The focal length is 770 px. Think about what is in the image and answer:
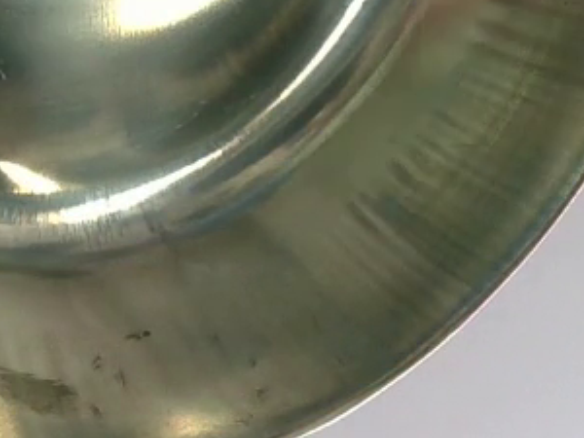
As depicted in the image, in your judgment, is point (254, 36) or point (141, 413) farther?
point (254, 36)

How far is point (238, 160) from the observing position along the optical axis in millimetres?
121

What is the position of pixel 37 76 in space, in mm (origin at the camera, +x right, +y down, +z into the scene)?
(-38, -21, 113)

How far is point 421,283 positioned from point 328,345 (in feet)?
0.054

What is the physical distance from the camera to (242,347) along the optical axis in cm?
10.3

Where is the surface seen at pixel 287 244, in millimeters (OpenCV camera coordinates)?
(-1, 4, 115)

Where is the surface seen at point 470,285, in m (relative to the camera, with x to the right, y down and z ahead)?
(0.024, 0.009, 0.110)

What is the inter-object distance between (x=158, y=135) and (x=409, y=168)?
0.038 m

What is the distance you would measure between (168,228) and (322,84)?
3.3cm

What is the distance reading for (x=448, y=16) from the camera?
12.5cm

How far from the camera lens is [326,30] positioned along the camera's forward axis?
125 mm

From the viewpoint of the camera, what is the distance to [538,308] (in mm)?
554

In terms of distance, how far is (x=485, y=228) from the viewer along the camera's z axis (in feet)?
0.374

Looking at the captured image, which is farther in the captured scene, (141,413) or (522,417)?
(522,417)

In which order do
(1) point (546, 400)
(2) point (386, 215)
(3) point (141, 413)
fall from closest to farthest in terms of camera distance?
(3) point (141, 413), (2) point (386, 215), (1) point (546, 400)

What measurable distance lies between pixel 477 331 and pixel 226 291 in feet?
1.623

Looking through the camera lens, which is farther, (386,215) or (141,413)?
(386,215)

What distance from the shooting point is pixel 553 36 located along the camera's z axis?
122 mm

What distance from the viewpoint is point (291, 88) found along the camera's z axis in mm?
123

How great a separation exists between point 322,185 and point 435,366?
0.503 m

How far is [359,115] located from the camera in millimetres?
123

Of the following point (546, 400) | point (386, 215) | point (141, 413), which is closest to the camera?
point (141, 413)

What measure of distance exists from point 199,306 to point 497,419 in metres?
0.514
